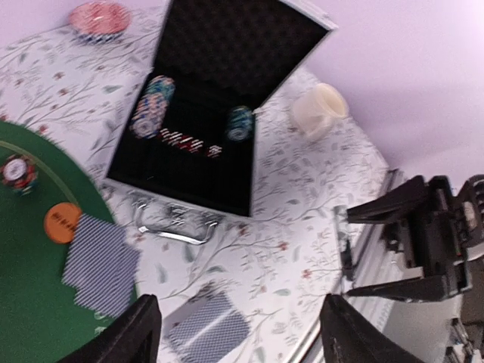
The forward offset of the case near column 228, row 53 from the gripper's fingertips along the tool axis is 33.4 centimeters.
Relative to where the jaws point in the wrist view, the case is 10.3 centimeters up.
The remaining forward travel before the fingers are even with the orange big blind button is 14.4 centimeters.
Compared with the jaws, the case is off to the left.
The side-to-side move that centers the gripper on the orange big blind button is 21.2 centimeters to the left.
